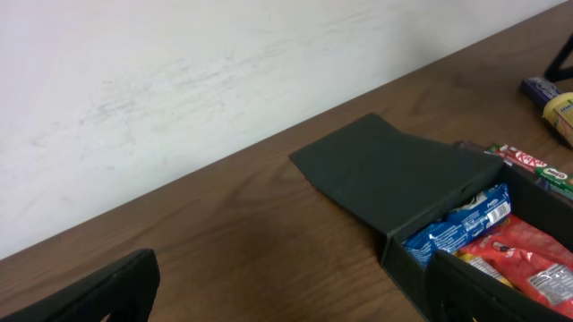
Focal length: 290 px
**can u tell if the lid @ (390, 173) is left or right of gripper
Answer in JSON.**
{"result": "right"}

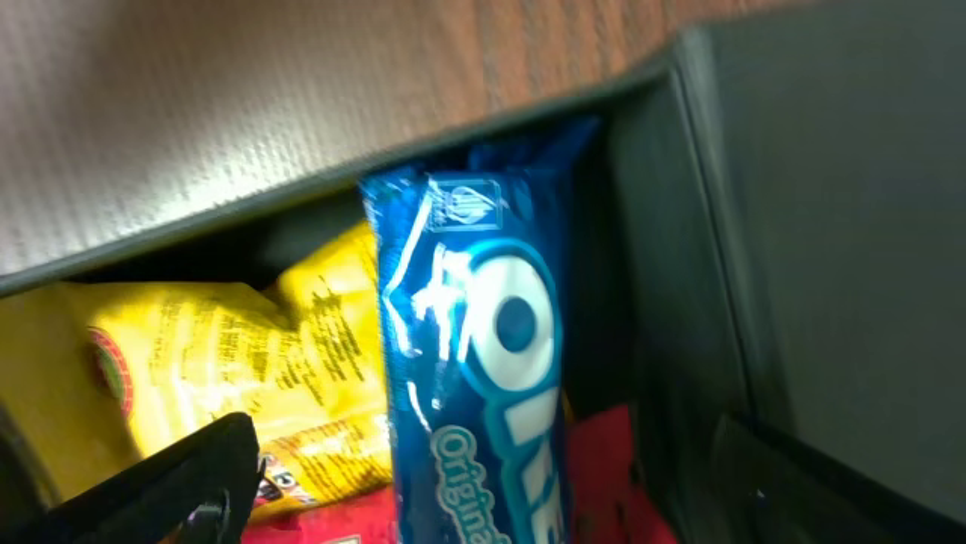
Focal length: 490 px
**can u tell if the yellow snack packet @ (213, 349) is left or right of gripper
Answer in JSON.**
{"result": "left"}

